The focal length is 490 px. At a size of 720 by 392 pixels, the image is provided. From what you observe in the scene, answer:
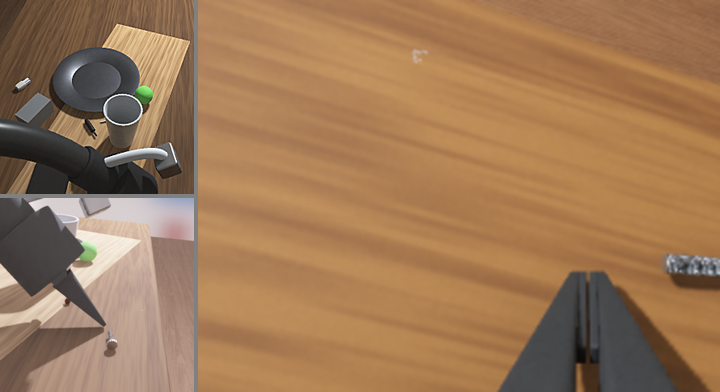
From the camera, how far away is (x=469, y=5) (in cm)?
14.6

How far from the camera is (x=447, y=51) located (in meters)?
0.142

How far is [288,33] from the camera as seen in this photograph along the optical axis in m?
0.141

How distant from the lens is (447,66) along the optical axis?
14.1 centimetres

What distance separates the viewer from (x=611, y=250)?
13.0cm

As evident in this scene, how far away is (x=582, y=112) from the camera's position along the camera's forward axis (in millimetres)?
139

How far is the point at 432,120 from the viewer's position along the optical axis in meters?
0.137

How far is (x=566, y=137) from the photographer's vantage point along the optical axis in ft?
0.450

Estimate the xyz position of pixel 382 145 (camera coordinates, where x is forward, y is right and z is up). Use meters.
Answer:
(0.135, -0.019, 0.014)

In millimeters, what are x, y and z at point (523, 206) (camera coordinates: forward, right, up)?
(132, 17, -2)

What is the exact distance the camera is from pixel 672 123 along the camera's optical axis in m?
0.139
